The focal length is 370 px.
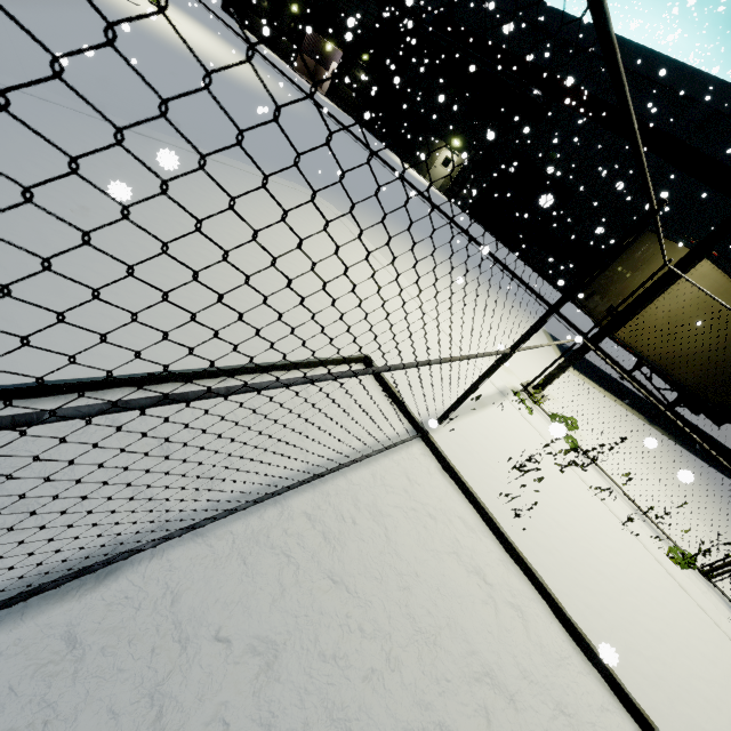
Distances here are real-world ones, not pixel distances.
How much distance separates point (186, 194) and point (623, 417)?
11644mm

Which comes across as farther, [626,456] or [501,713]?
[626,456]

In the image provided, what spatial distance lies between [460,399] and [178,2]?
35.1 m

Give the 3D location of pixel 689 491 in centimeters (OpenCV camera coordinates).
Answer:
(771, 301, 870)

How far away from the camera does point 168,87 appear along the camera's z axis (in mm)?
9438

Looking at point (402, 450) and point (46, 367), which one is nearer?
point (46, 367)

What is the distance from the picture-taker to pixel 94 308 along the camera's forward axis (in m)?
2.95

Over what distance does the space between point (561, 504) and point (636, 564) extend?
118cm

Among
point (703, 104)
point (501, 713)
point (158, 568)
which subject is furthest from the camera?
point (703, 104)

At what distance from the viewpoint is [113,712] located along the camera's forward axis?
1.64m

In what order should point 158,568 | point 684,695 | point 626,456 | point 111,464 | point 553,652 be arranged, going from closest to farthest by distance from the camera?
point 158,568
point 111,464
point 553,652
point 684,695
point 626,456

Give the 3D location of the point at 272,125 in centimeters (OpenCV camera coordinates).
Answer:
(-330, -853, 1296)

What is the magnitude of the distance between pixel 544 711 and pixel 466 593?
880mm

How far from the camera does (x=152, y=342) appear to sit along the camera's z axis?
9.93ft

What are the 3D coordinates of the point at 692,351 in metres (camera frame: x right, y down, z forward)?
(8.79, -0.38, 9.82)

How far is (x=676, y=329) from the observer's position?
959cm

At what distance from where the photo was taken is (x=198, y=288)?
3832 mm

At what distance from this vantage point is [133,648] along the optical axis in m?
1.81

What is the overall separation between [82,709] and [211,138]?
9836 mm

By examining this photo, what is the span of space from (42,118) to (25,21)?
18.2ft

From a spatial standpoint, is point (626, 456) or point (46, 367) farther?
point (626, 456)

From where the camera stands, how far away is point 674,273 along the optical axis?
5.82 metres

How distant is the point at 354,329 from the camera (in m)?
4.98
